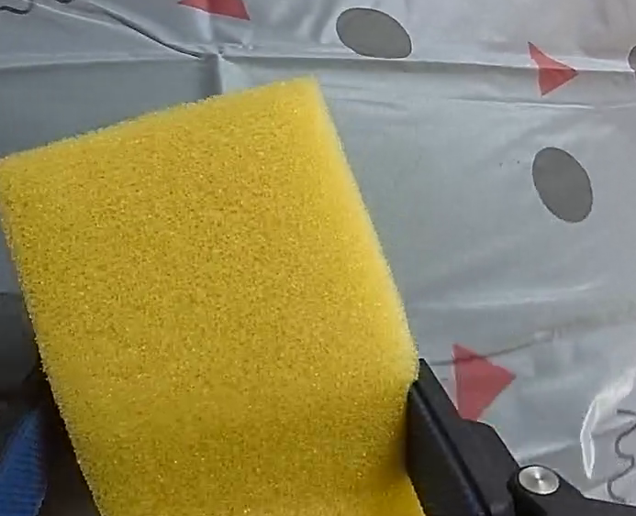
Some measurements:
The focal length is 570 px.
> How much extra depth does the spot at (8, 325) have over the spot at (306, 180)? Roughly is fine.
3 centimetres
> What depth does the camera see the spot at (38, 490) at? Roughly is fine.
9 centimetres
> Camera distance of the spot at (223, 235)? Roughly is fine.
10 centimetres
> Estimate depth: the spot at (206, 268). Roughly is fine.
10 centimetres
